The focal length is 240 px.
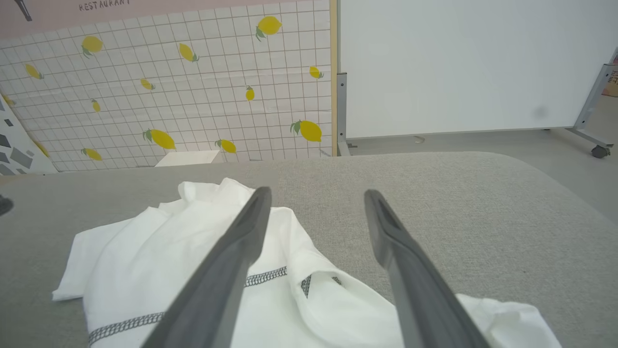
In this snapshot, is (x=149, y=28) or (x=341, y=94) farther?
(x=341, y=94)

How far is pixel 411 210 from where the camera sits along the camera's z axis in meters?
0.30

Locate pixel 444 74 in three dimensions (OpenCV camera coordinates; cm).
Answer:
(56.4, -41.1, 98.0)

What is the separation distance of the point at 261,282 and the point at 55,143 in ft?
4.26

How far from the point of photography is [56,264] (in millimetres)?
253

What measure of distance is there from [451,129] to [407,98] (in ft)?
0.93

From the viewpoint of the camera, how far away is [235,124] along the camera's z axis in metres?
0.91

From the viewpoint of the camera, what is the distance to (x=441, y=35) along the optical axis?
90.0 centimetres

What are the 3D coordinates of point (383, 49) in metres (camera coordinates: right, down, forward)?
(0.290, -0.487, 0.929)

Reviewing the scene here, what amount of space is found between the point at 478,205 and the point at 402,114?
861mm

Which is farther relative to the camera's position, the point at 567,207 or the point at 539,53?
the point at 539,53

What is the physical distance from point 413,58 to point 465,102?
330 millimetres

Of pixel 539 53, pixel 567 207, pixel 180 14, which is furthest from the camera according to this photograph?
pixel 539 53

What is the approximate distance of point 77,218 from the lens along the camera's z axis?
1.051ft

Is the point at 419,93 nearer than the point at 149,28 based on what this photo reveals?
No

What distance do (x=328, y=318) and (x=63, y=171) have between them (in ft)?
4.69

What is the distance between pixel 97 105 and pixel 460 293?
119.5cm

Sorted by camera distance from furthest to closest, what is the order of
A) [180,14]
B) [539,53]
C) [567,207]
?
[539,53] → [180,14] → [567,207]

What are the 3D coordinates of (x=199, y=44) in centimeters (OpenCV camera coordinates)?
(-35.4, -41.4, 75.9)

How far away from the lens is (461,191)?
0.33 metres

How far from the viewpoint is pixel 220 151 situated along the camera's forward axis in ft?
3.19

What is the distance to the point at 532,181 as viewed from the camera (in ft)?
1.15

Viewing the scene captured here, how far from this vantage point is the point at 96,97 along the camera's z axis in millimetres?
850
